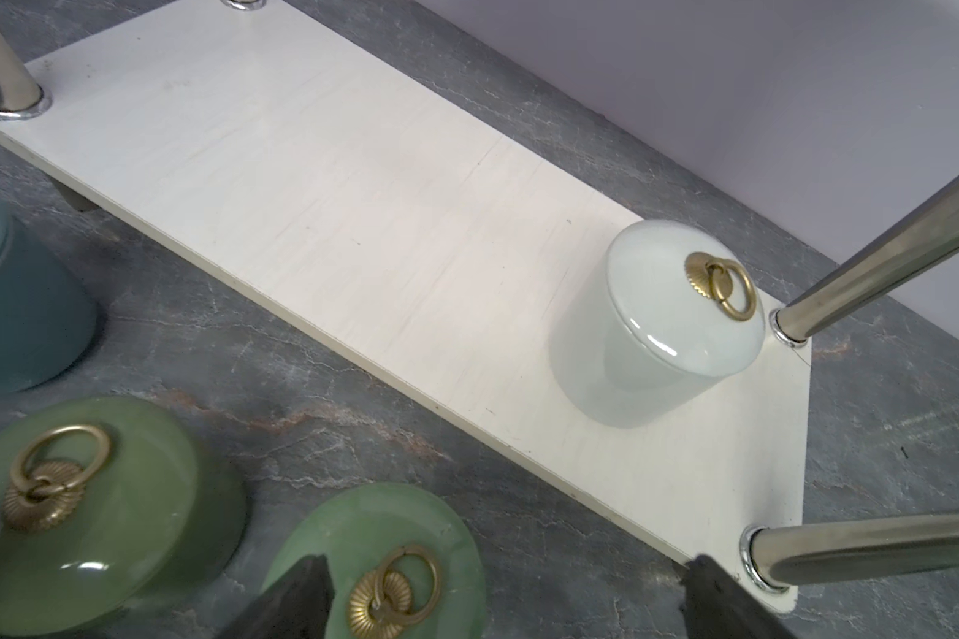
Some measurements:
Is the white canister within 2.9 centimeters of the gripper's line of approach?
A: No
B: Yes
Answer:
A: No
Along the approach direction, how far must the gripper still advance to reach the white canister?
A: 5 centimeters
B: 8 centimeters
Answer:
B: 8 centimeters
